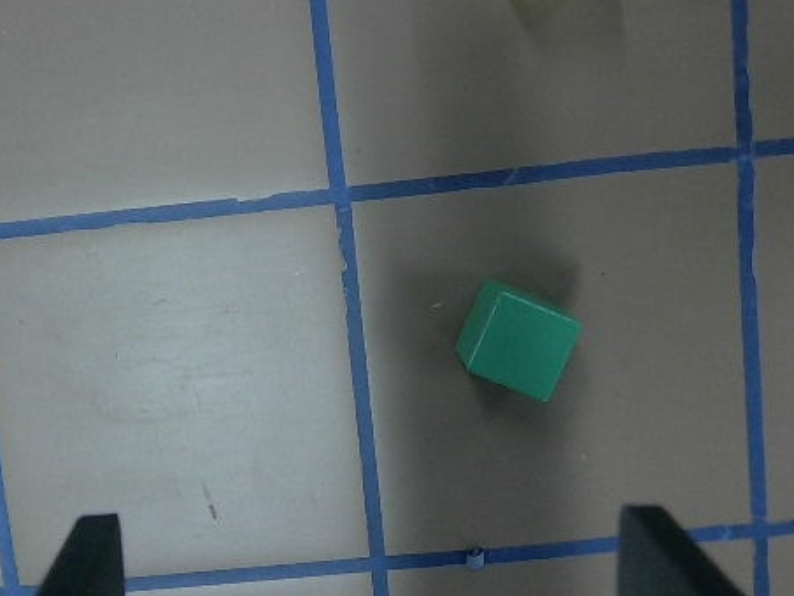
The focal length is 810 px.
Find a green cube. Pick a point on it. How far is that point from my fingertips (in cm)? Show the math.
Where the fingertips would meet: at (363, 527), depth ≈ 16.0 cm
Green cube: at (516, 342), depth ≈ 45.1 cm
Ahead = object depth - fingertip depth = 45.1 - 16.0 = 29.1 cm
Right of the fingertips ≈ 10.7 cm
Down from the fingertips ≈ 0.1 cm
Straight-line distance = √(ahead² + right² + down²) = √(29.1² + 10.7² + 0.1²) = 31.0 cm
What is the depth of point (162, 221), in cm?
50.2
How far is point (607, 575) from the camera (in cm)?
51.9
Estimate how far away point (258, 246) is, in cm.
50.2
